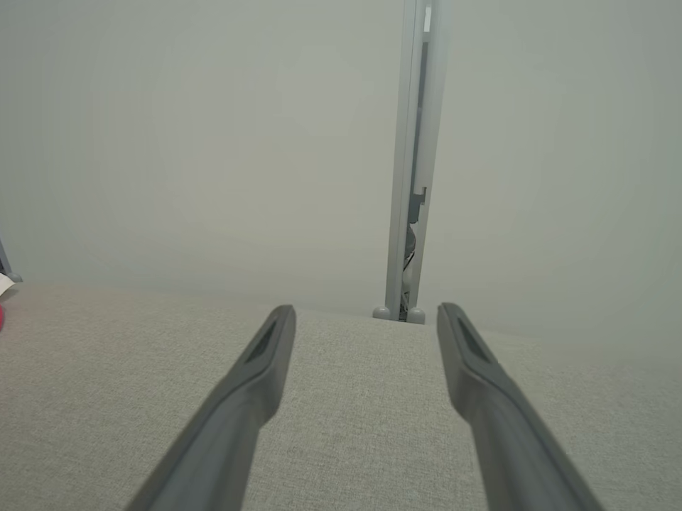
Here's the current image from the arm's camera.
The depth of the surface at (590, 211) is 24.5 inches.
distance from the surface at (498, 233) to the surface at (144, 376) is roughly 24.4 inches
The actual distance between the surface at (590, 211) and the surface at (510, 223) is close to 5.5 inches.
Between the surface at (388, 412) and the surface at (498, 233), the lens is nearest to the surface at (388, 412).
From the lens, the surface at (144, 376) is about 13.1 inches away.
Checking the surface at (250, 28) against the surface at (591, 75), the farther from the camera turns out to be the surface at (250, 28).
The range from the camera to the surface at (510, 223) is 26.1 inches.
